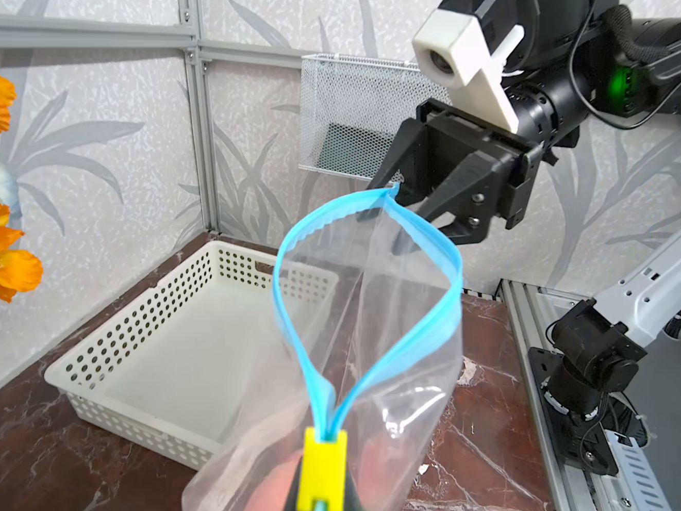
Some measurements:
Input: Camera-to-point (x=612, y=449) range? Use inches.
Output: 18.4 inches
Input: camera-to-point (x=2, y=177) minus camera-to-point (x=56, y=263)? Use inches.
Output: -7.8 inches
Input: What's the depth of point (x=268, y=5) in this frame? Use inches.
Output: 27.1 inches
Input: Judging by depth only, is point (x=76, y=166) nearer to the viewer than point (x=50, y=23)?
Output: nope
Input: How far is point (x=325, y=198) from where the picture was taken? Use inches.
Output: 32.4 inches
